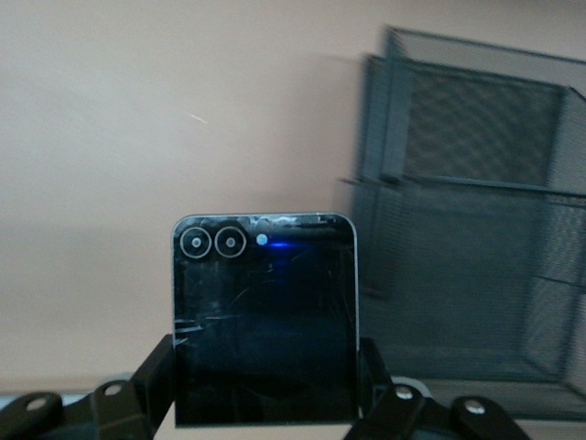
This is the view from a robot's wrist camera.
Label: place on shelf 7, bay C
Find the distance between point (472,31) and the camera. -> 0.389m.
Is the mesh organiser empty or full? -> The mesh organiser looks empty.
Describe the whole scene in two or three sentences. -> A dark, glossy phone with two round camera lenses is between the black fingers of a gripper. Behind it is a plain pale surface, with a dark mesh organiser on the right.
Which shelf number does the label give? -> The label gives shelf 7.
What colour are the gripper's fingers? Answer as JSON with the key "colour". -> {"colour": "black"}
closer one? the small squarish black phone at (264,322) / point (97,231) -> Going with the small squarish black phone at (264,322).
